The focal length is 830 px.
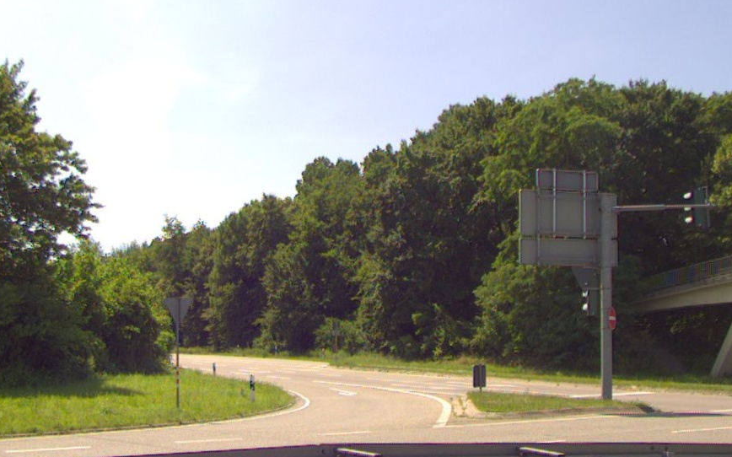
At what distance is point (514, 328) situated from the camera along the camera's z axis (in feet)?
188

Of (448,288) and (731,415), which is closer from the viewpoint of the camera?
(731,415)

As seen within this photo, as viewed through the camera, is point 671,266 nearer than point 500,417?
No

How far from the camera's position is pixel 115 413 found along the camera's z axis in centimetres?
1768

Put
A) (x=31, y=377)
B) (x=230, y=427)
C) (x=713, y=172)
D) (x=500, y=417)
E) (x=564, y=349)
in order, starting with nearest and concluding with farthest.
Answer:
(x=230, y=427)
(x=500, y=417)
(x=31, y=377)
(x=564, y=349)
(x=713, y=172)

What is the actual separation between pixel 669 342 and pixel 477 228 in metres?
15.7

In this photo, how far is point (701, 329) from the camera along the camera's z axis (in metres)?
58.7

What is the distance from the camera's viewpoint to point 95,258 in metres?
37.1

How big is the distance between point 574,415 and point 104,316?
21554 mm

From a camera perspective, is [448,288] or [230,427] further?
[448,288]

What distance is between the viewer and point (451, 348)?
6416cm

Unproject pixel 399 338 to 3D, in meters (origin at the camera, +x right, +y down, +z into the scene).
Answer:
(2.57, 8.70, 68.49)

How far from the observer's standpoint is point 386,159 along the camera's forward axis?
79.9 m

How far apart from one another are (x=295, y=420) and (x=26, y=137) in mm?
14484

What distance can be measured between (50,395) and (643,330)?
47544 mm

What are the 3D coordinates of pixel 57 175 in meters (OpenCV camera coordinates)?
(-10.49, -1.78, 27.49)

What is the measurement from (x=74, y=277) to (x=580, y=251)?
18.9 m

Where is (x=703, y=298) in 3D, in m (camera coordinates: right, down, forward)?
(21.60, 4.62, 57.80)

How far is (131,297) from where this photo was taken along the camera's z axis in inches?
1377

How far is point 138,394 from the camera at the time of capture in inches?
831

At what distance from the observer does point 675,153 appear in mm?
59249

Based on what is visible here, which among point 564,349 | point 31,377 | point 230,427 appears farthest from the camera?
point 564,349

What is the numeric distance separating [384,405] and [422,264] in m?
45.1
